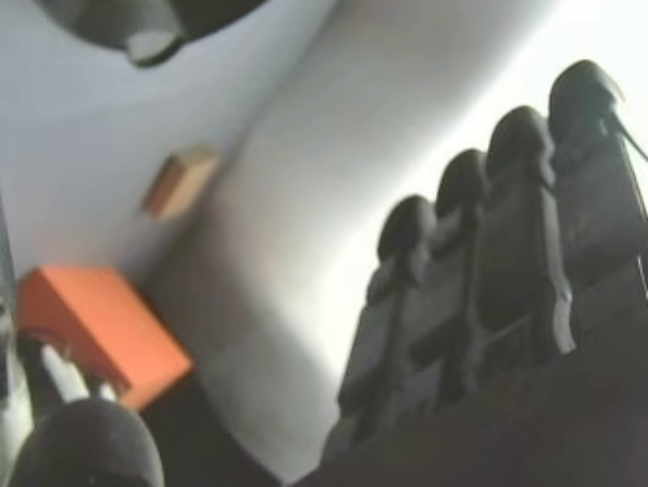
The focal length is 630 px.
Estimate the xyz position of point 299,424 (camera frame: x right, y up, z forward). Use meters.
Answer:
(-0.025, -0.178, 0.616)

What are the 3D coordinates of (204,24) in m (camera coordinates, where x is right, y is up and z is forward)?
(-0.052, 0.096, 0.300)

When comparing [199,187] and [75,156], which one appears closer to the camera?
[75,156]

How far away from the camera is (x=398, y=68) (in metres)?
0.420

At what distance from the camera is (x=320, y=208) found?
0.493 metres

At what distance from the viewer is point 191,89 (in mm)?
383

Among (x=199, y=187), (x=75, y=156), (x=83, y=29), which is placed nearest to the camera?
(x=83, y=29)

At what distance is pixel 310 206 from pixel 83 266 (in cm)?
17.0

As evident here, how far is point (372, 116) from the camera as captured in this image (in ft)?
1.452

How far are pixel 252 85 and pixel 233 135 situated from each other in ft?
0.176

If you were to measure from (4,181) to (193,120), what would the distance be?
0.119m

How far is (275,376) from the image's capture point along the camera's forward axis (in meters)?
0.598

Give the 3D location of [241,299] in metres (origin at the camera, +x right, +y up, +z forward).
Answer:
(-0.073, -0.050, 0.574)

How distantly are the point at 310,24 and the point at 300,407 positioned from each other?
34.6cm

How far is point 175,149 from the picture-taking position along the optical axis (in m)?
0.431

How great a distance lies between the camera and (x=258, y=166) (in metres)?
0.504

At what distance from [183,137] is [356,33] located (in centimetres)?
12.9

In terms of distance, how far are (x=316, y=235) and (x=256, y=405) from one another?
0.719 ft

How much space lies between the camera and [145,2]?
0.904ft

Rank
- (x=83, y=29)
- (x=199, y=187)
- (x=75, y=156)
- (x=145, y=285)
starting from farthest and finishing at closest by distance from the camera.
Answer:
(x=145, y=285) → (x=199, y=187) → (x=75, y=156) → (x=83, y=29)

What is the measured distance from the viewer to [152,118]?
38.1 centimetres

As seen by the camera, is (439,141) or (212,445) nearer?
(439,141)
